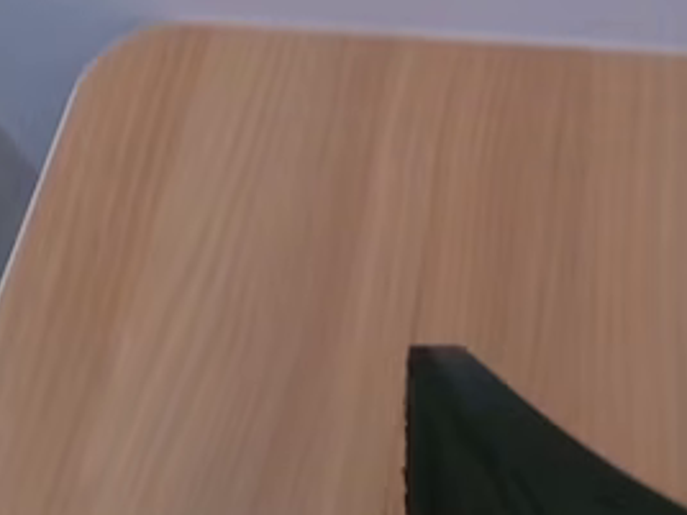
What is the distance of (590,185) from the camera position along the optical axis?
15.28 inches

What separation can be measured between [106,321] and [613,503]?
0.33 meters

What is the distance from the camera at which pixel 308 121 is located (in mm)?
416

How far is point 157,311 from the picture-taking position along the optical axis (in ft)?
1.27

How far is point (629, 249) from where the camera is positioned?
376mm

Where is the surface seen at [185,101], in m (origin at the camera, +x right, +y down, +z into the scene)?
(-0.069, -0.068, 0.428)

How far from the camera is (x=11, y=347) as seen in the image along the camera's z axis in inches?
15.31

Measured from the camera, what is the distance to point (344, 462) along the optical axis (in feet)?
1.17

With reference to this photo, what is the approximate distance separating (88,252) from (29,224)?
0.03 metres

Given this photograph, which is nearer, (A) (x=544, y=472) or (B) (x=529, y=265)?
(A) (x=544, y=472)

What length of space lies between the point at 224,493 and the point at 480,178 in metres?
0.15

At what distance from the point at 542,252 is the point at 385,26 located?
12.2cm

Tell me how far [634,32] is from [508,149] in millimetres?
72

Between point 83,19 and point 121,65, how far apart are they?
4.0 cm

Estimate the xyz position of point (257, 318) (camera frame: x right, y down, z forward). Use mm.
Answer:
(-33, 22, 382)

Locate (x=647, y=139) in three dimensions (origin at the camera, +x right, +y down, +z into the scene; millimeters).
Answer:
(118, -47, 393)

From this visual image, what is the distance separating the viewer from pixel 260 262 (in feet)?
1.28

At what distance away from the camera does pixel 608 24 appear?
402 millimetres

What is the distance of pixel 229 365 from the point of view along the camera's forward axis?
37.5 centimetres
